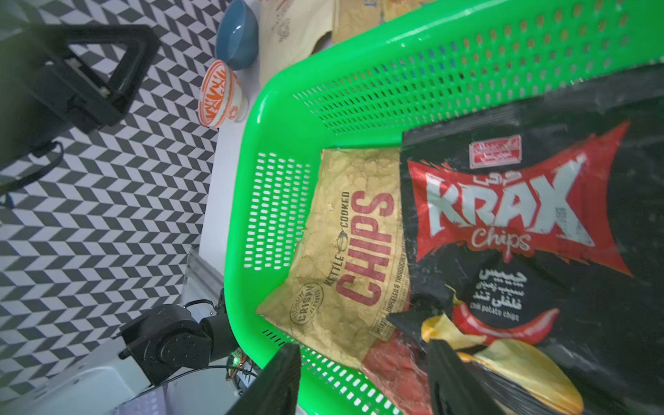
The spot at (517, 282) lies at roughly 0.138 metres from the camera.
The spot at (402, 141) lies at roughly 0.211 metres from the camera.
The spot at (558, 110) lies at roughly 0.142 metres from the camera.
